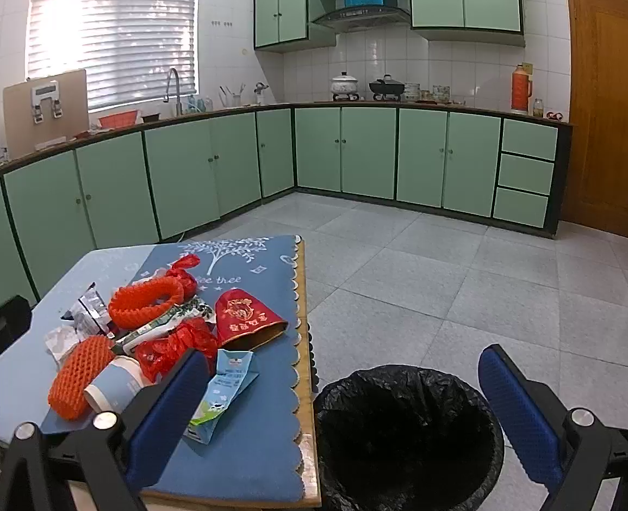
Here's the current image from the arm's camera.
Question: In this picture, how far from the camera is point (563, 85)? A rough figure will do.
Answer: about 69 inches

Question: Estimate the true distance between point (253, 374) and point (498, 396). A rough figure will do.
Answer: about 13 inches

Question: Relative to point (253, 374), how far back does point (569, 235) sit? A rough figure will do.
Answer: about 60 inches

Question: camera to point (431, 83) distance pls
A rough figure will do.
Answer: about 94 inches

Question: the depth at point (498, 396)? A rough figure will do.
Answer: about 4 inches

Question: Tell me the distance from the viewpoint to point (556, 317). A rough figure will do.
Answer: about 45 inches

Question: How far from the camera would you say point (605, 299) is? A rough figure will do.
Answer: about 47 inches

